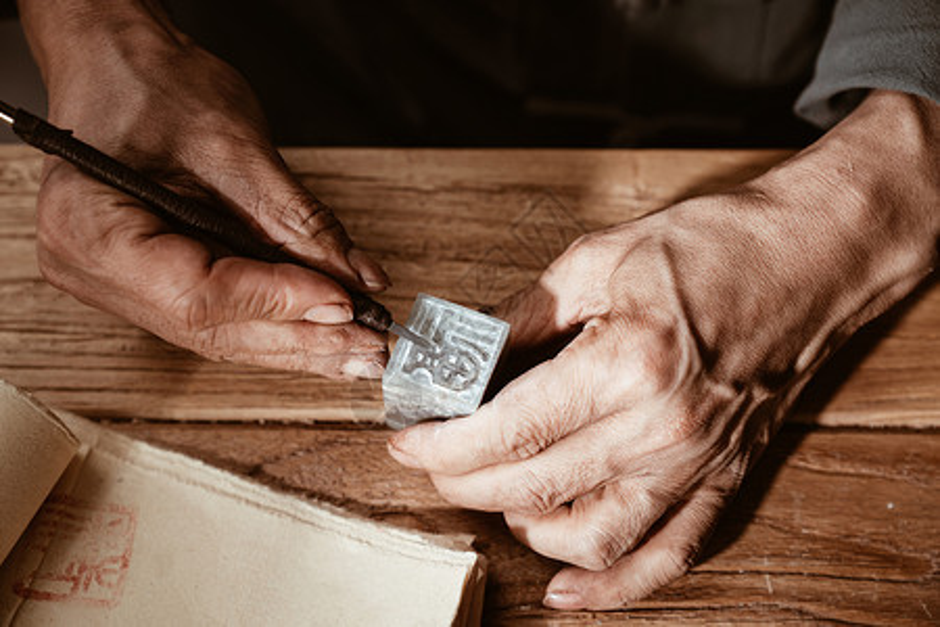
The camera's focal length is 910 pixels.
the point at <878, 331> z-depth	13.3 inches
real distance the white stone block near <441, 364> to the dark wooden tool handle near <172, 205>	3.7 inches
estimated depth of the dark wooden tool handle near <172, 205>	10.8 inches
